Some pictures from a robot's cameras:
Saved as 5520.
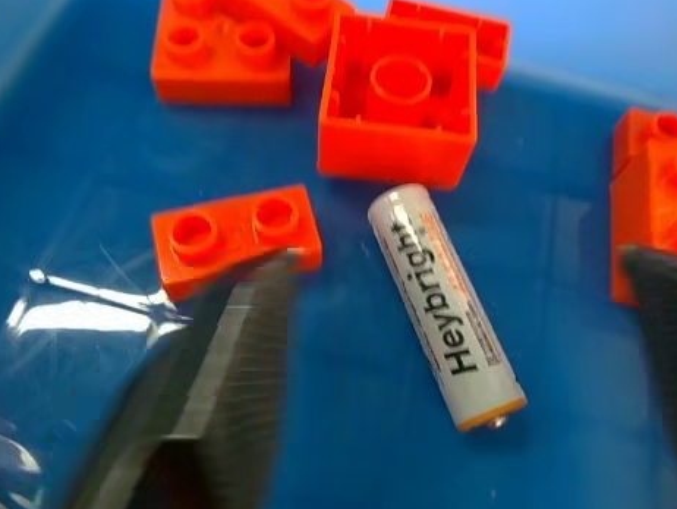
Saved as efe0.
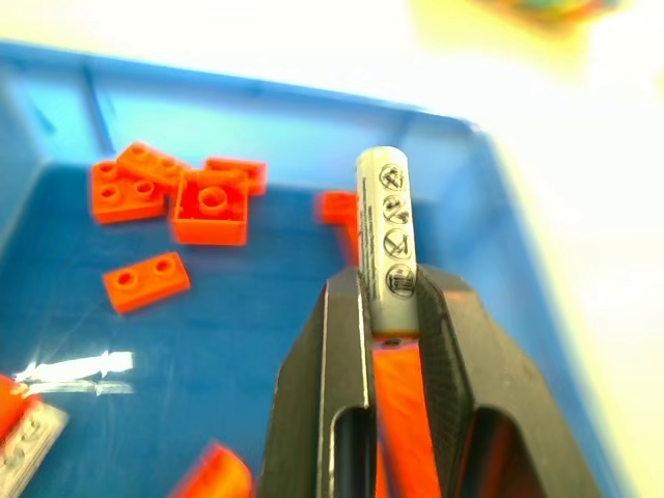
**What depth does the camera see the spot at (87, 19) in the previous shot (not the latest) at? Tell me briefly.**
Somewhere near 6.1 inches.

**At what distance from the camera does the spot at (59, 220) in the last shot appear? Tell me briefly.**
About 7.4 inches from the camera.

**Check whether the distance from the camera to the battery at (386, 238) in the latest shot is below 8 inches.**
yes

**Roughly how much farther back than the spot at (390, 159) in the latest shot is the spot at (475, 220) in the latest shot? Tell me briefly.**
Looks like 2.9 inches.

